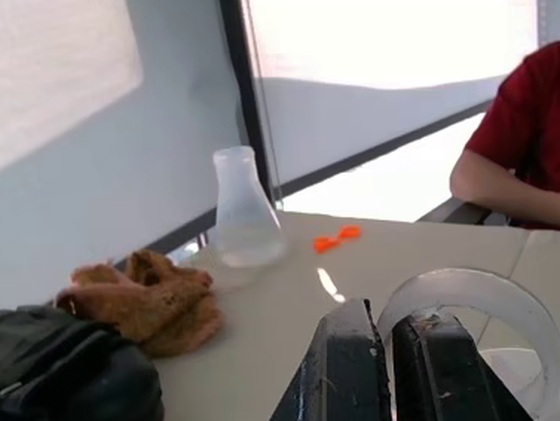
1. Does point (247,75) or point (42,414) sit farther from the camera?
Point (247,75)
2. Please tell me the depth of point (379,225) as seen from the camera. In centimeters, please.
Roughly 75.9 cm
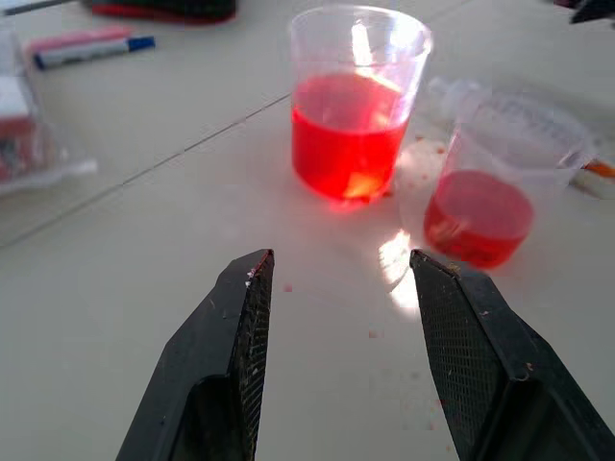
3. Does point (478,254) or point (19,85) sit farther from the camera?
Point (19,85)
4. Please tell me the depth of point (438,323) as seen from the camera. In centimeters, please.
Roughly 8.4 cm
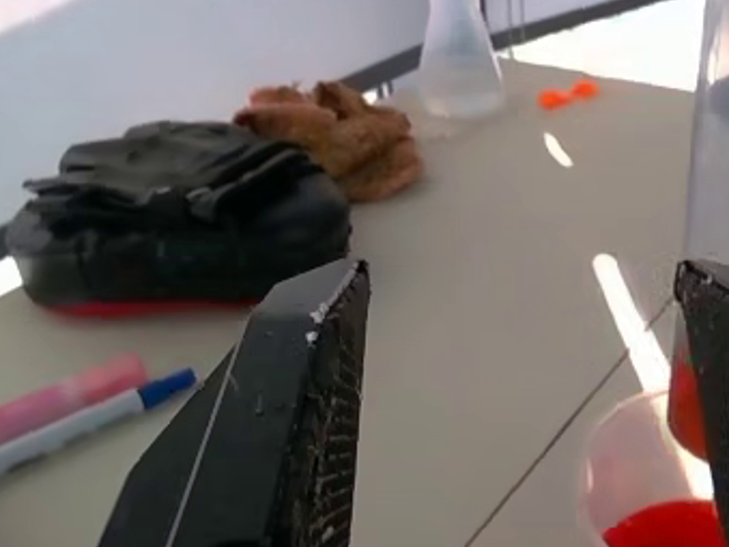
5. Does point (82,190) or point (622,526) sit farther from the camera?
Point (82,190)
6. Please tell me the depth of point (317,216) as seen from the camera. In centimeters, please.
Roughly 56.3 cm
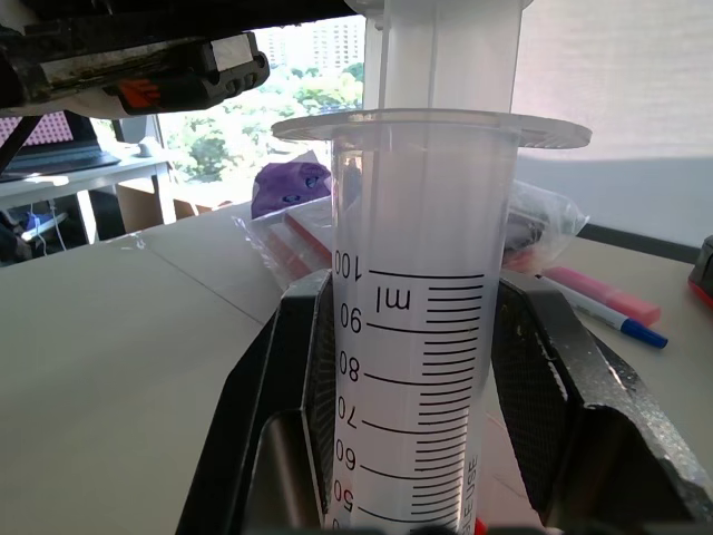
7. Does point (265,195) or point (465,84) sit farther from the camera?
Point (265,195)
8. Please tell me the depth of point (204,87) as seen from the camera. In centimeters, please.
Roughly 10.5 cm
